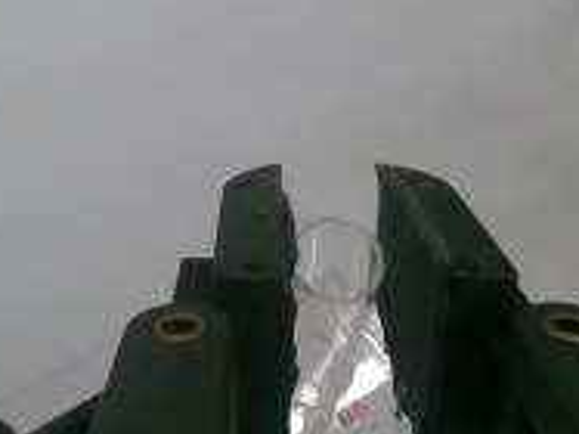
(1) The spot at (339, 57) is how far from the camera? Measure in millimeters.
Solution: Roughly 294 millimeters.
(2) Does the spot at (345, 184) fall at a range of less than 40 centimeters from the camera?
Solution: Yes.
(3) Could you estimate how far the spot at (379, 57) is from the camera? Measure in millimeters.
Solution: It's 296 millimeters away.
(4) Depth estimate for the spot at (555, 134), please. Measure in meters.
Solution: That's 0.276 meters.
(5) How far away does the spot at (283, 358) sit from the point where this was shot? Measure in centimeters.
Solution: Around 8.3 centimeters.
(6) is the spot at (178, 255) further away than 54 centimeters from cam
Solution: No.
